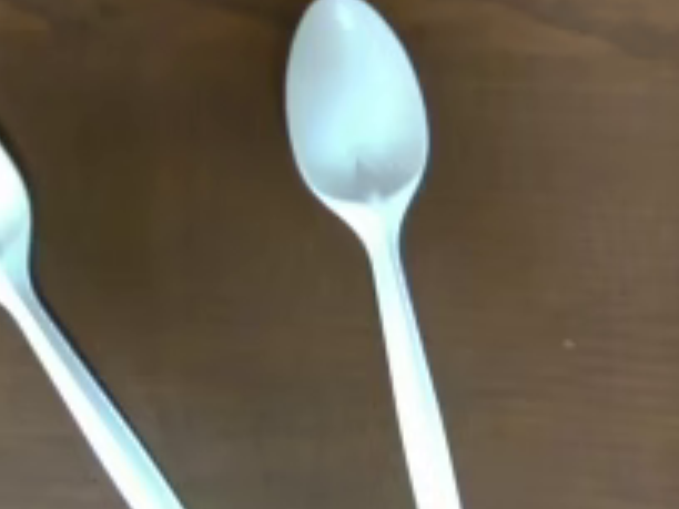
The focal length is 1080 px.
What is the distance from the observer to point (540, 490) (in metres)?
0.302

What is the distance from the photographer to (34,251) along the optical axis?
29.5 cm

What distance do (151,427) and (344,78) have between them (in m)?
0.109

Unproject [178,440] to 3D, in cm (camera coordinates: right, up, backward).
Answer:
(-4.5, -5.1, -29.1)

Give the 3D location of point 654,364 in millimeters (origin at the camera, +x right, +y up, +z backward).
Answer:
(85, -31, -314)

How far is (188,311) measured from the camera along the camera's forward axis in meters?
0.298

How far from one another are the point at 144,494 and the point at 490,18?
0.167 m

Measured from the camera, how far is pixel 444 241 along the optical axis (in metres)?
0.312

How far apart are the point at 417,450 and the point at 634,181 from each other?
9.8 centimetres

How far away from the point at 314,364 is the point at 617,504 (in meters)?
0.090

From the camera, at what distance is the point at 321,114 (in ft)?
0.999

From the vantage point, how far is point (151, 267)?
0.299 meters

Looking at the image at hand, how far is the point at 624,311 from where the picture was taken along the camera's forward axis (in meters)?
0.315

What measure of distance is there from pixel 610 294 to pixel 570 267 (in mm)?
13

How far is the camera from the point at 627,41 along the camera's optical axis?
1.088 feet

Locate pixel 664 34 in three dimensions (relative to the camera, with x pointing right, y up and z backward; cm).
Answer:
(9.0, 6.1, -33.3)

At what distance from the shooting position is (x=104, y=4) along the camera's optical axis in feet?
1.025

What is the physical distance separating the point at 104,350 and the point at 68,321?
0.043ft
